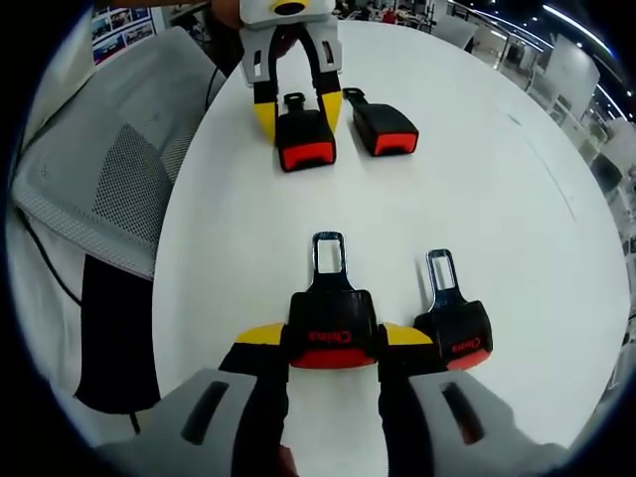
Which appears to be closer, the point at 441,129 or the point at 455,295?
the point at 455,295

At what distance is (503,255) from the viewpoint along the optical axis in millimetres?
146

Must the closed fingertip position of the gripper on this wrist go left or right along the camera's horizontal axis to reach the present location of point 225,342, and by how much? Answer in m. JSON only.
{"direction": "left", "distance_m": 0.071}

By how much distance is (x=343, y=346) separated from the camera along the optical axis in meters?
0.101

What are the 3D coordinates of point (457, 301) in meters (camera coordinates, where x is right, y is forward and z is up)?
(0.093, 0.120, -0.044)

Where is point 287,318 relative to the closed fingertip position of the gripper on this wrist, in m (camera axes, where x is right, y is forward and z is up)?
(-0.027, 0.004, 0.009)

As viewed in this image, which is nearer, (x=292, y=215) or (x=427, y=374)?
(x=427, y=374)

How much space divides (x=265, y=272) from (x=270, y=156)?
0.400 feet

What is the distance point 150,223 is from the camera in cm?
16.8

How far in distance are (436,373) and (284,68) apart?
50.2 cm

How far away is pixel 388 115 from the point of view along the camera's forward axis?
0.181 meters

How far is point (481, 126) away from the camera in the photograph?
24.0 cm

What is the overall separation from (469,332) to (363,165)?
0.549ft

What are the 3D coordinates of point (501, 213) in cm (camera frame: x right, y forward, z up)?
(19.6, 16.8, 2.8)

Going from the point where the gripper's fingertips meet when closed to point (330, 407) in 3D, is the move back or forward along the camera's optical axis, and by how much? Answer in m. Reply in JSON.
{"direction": "back", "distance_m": 0.024}

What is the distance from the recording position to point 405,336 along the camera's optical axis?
8.8 centimetres

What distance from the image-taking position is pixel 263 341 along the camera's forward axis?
0.085 meters

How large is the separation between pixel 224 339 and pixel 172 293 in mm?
61

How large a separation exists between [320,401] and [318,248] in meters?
0.107

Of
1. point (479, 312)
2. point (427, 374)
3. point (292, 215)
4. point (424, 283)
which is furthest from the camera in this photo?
point (292, 215)

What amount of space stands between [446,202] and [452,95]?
29.4 centimetres

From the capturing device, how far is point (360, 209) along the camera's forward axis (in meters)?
0.168

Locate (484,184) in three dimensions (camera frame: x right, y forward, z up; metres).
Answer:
(0.188, 0.186, 0.063)

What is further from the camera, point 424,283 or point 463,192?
point 463,192

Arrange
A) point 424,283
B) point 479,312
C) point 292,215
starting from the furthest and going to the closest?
point 292,215, point 424,283, point 479,312

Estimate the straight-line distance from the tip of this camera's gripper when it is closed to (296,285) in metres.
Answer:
0.040

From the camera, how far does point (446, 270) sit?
14.0 centimetres
